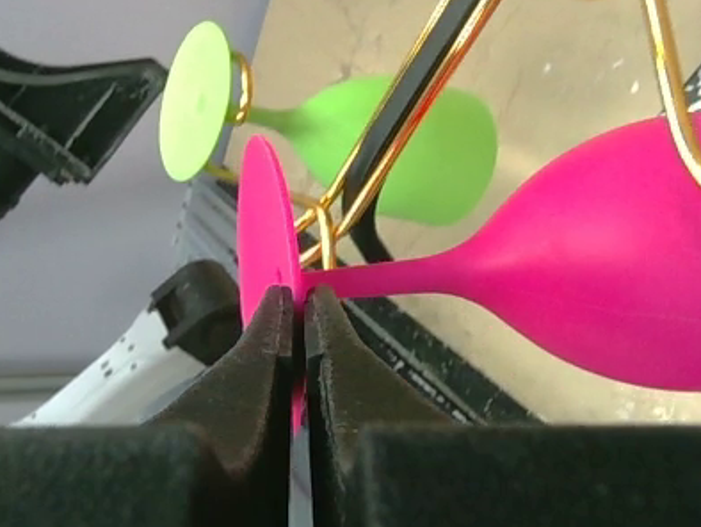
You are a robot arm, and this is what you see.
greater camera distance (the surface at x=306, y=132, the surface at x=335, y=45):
The surface at x=335, y=45
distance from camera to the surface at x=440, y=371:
22.7in
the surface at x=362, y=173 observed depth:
9.1in
